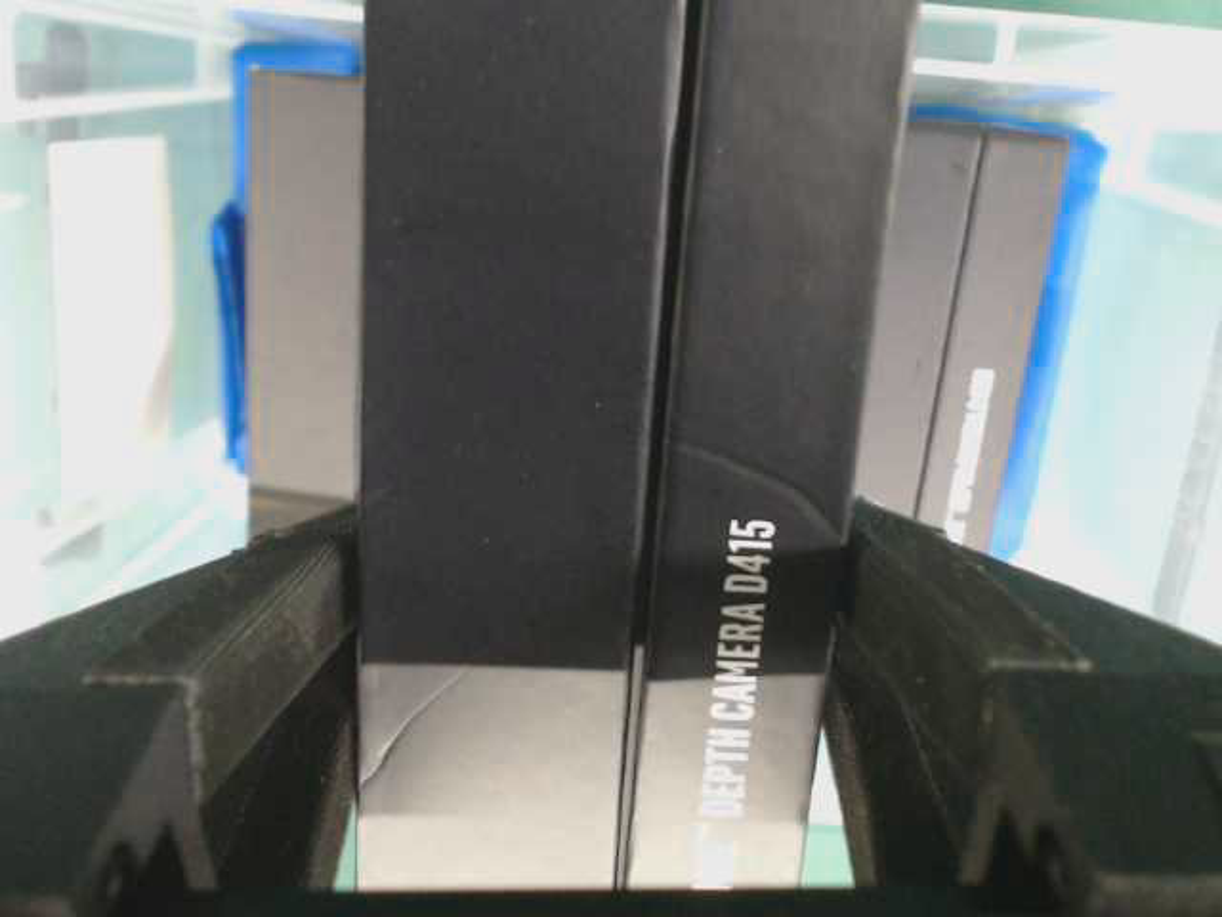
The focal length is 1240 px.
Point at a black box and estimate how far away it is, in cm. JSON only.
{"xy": [799, 94], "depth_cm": 10.7}
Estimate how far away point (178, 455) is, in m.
0.401
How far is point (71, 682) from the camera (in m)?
0.093
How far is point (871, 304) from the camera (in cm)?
11.3
